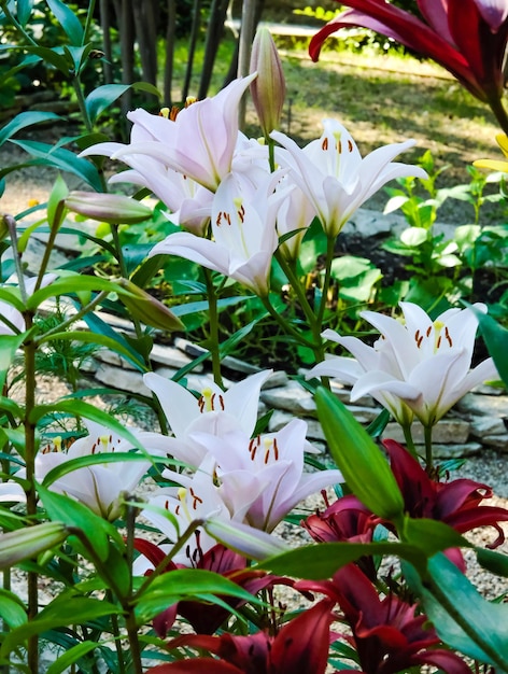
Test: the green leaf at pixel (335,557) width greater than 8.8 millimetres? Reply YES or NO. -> YES.
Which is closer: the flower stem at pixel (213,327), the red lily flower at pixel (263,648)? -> The red lily flower.
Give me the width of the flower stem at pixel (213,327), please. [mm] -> 8 millimetres.
